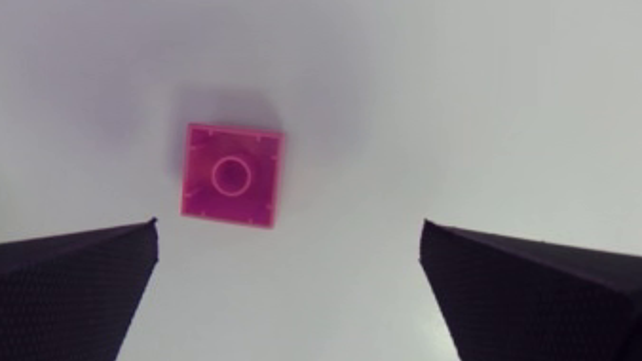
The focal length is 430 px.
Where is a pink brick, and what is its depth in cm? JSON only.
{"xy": [232, 154], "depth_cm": 14.1}
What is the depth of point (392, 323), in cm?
15.8
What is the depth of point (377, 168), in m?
0.157
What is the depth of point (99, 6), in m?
0.163
